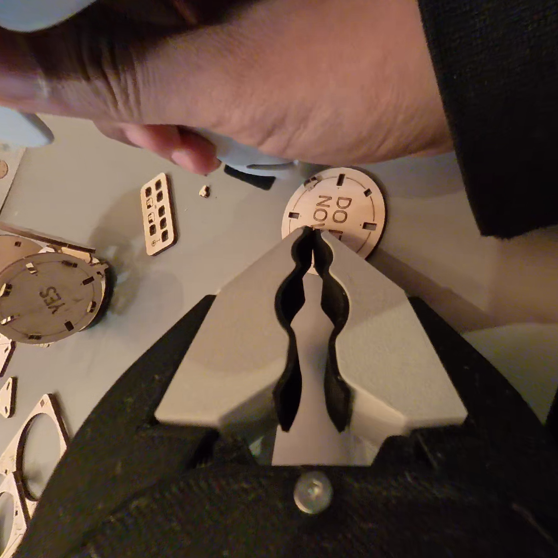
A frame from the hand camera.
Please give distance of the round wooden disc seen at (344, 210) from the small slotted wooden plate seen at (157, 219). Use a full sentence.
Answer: The round wooden disc seen at (344, 210) and the small slotted wooden plate seen at (157, 219) sit about 5.1 in from each other.
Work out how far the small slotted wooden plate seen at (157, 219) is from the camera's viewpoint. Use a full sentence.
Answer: The depth of the small slotted wooden plate seen at (157, 219) is 8.6 in.
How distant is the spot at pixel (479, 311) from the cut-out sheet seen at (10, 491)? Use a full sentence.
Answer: The real-world distance between the cut-out sheet seen at (10, 491) and the spot at pixel (479, 311) is approximately 12.0 in.
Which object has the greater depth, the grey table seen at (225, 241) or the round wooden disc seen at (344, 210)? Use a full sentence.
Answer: Checking the grey table seen at (225, 241) against the round wooden disc seen at (344, 210), the farther from the camera turns out to be the grey table.
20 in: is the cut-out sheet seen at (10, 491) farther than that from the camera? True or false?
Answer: false
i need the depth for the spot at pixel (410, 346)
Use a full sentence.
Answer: The spot at pixel (410, 346) lies at roughly 3.1 in from the camera.
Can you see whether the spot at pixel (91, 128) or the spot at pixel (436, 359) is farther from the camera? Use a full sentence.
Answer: Checking the spot at pixel (91, 128) against the spot at pixel (436, 359), the farther from the camera turns out to be the spot at pixel (91, 128).
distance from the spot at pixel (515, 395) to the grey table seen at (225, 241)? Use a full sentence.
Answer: The actual distance between the spot at pixel (515, 395) and the grey table seen at (225, 241) is close to 6.1 in.
